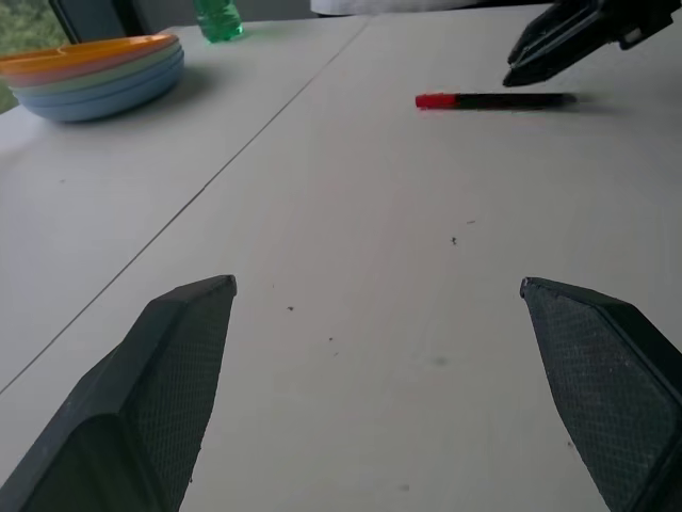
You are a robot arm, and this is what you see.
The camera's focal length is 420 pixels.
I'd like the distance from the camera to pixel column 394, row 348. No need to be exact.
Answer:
17 cm
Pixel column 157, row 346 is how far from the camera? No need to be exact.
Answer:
6 cm
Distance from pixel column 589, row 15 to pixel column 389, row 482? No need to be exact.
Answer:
27 cm
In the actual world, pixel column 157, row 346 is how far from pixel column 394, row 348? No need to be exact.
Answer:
11 cm
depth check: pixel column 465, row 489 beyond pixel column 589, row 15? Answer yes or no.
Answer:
no
